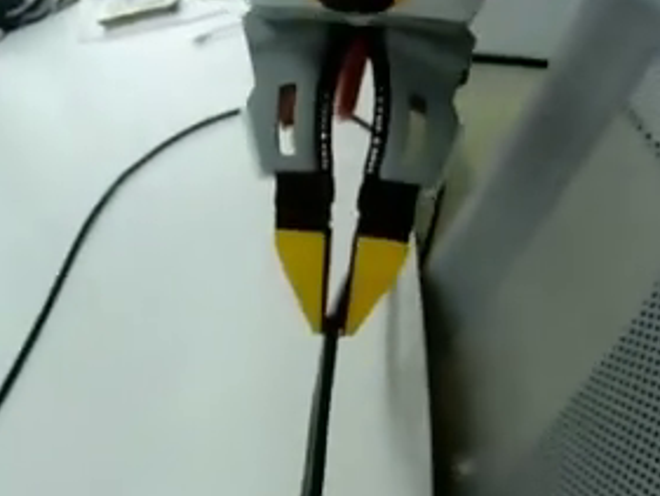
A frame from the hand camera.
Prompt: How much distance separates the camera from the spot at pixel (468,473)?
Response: 23.4cm

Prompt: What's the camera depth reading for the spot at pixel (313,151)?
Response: 18.5cm

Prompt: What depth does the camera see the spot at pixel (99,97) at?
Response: 60.2cm

